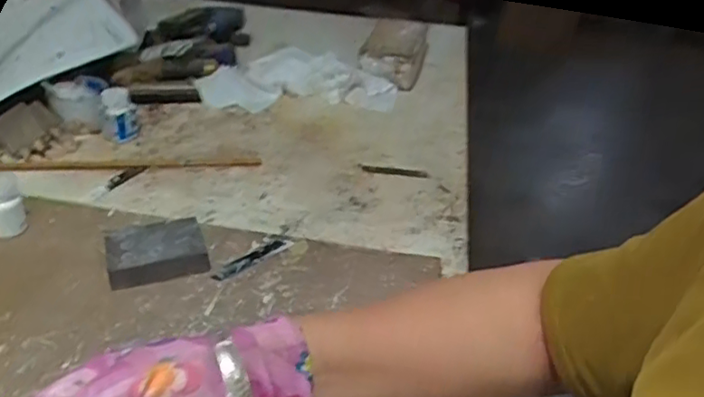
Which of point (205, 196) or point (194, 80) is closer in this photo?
point (205, 196)

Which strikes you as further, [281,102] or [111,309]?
[281,102]

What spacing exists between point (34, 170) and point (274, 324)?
0.645m

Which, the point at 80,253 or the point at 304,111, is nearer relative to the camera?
the point at 80,253

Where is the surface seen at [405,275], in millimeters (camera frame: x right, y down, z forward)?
(58, 83, 657)

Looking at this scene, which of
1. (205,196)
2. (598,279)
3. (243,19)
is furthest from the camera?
(243,19)

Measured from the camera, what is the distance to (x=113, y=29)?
39.39 inches

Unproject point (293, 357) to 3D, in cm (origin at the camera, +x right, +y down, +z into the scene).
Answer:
(-3.3, 9.0, 34.4)

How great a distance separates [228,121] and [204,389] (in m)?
0.717

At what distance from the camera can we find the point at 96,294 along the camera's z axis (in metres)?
0.610

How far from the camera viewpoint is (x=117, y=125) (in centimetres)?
89.1

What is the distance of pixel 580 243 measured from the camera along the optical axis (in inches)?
97.86

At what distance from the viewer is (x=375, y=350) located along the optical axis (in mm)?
356

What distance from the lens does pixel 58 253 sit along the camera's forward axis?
66.7 centimetres

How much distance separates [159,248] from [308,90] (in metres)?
0.548

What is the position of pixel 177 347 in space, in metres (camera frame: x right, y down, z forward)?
(-0.094, 0.080, 0.325)

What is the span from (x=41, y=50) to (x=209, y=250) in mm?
502

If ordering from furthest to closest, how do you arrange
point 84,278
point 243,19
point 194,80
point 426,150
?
point 243,19
point 194,80
point 426,150
point 84,278

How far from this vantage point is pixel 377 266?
0.679m

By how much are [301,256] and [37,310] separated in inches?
10.66

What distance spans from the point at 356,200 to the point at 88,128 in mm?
443

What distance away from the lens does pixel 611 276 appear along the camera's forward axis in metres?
0.299

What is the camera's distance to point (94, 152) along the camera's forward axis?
0.884 m
